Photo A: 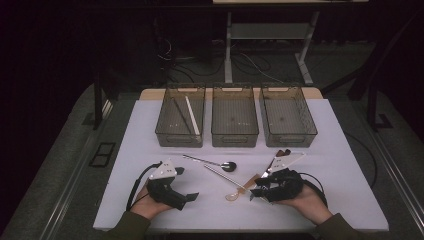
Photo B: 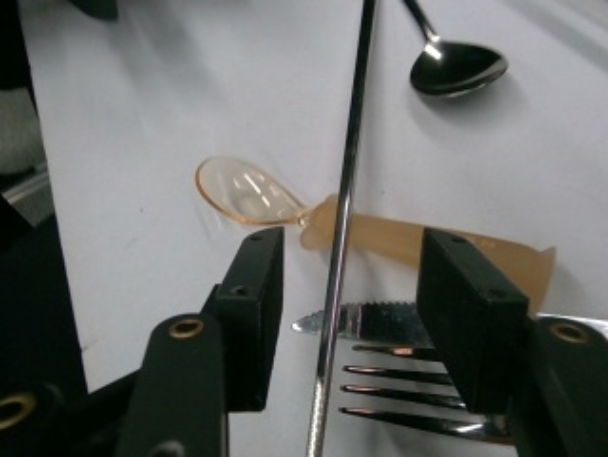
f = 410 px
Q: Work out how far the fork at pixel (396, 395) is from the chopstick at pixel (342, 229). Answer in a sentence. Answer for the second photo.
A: The distance separating the fork at pixel (396, 395) and the chopstick at pixel (342, 229) is roughly 55 mm.
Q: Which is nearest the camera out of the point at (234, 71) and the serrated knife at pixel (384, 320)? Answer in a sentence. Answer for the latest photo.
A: Between the point at (234, 71) and the serrated knife at pixel (384, 320), the one that comes first in depth is the serrated knife at pixel (384, 320).
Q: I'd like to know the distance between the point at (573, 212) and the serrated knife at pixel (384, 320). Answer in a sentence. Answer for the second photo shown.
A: From the point at (573, 212) to the serrated knife at pixel (384, 320) it is 74 mm.
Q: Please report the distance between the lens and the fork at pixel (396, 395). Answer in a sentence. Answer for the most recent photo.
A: Along the camera's viewing axis, the fork at pixel (396, 395) is 124 mm out.
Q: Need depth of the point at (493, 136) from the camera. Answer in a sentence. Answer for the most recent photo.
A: The estimated depth of the point at (493, 136) from the camera is 160 mm.
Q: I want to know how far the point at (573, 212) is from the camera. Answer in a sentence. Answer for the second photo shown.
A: The point at (573, 212) appears at a camera distance of 138 mm.
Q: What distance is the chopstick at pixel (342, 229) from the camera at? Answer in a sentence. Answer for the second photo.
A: The chopstick at pixel (342, 229) has a depth from the camera of 143 mm.
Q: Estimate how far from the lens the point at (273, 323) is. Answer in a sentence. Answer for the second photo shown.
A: The camera is separated from the point at (273, 323) by 86 mm.
